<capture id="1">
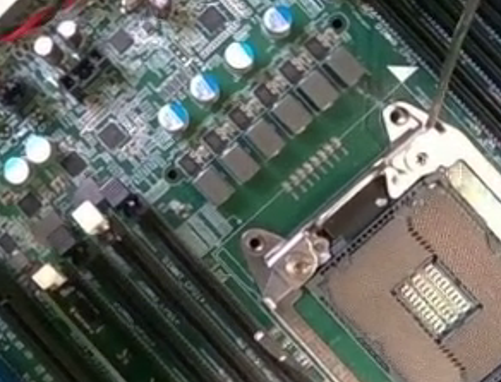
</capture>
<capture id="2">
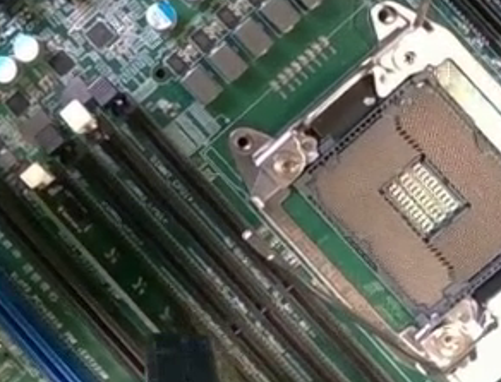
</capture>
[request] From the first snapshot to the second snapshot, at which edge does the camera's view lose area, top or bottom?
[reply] top
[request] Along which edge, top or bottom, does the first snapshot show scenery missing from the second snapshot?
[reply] top
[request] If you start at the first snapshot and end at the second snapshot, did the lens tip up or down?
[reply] down
